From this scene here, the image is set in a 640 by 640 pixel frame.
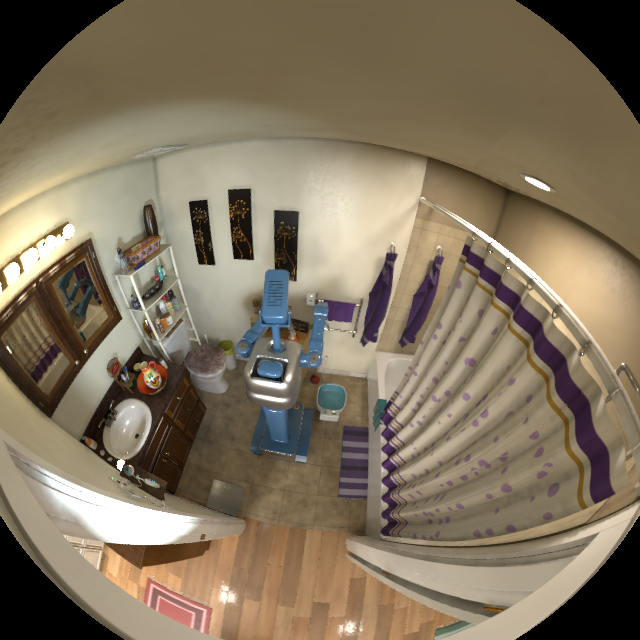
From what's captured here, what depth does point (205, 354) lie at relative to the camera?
212.2 cm

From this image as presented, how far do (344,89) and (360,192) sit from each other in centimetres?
122.7

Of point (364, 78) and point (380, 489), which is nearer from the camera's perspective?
point (364, 78)

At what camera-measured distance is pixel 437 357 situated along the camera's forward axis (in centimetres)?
98.7

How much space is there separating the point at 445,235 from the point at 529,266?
714mm

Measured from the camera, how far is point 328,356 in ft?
8.362

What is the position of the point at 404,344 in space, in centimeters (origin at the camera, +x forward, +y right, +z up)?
(210.3, 82.9, -24.0)

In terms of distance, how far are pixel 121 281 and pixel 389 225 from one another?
7.166 feet

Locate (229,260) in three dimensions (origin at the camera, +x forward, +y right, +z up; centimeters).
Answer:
(189.1, -82.1, 54.0)

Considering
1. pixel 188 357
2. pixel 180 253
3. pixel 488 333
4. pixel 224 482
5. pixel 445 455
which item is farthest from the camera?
pixel 188 357

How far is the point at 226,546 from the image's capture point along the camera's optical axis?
1.108 metres

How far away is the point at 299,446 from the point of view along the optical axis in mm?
1813

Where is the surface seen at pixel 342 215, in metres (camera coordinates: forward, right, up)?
(1.555, 0.168, 0.778)

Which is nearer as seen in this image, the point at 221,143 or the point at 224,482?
the point at 221,143

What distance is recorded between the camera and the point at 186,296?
2214 mm

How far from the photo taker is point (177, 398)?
1.529 meters

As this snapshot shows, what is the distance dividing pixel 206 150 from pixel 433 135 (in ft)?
5.301

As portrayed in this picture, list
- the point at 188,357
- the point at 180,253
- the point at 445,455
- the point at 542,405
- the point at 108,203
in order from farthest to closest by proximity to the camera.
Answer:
1. the point at 188,357
2. the point at 180,253
3. the point at 108,203
4. the point at 445,455
5. the point at 542,405

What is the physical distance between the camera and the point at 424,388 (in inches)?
43.11

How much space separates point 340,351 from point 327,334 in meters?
0.286

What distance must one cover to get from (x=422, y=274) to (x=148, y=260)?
87.98 inches

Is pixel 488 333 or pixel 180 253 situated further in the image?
pixel 180 253

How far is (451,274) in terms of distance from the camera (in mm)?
1721
